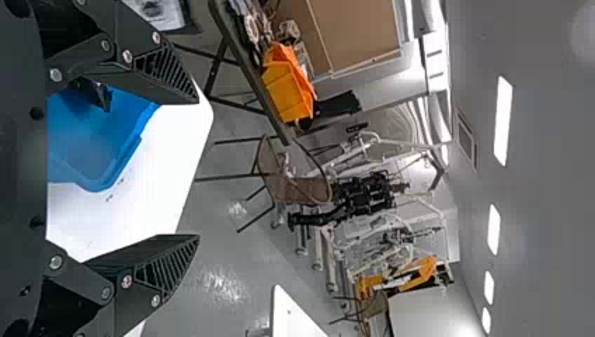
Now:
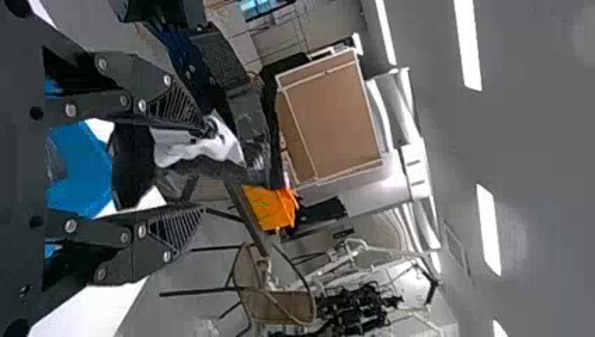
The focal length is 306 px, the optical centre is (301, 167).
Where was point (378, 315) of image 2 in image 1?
[386, 198]
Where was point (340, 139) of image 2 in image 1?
[357, 28]
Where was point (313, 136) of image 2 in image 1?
[329, 25]
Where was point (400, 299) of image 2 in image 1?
[407, 186]
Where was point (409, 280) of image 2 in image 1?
[417, 169]
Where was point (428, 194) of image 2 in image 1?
[445, 87]
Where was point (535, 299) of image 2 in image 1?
[533, 186]
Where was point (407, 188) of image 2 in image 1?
[424, 81]
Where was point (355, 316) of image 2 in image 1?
[365, 199]
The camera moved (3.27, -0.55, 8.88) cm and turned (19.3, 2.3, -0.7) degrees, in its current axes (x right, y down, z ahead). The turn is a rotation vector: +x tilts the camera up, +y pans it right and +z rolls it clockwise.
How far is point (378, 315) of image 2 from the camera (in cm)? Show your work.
In image 1: (386, 198)
Lens distortion: small
Without the rotation = (386, 198) rotated by (-19.3, -2.3, 0.7) degrees = (379, 310)
Parallax in y = 310 - 315 = -5 px, too small to triangulate
Estimated depth ≈ 285.2 cm
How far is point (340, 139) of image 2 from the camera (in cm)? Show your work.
In image 1: (357, 28)
Lens distortion: small
Without the rotation = (357, 28) rotated by (-19.3, -2.3, 0.7) degrees = (341, 141)
Parallax in y = 141 - 139 = 2 px, too small to triangulate
Estimated depth ≈ 364.4 cm
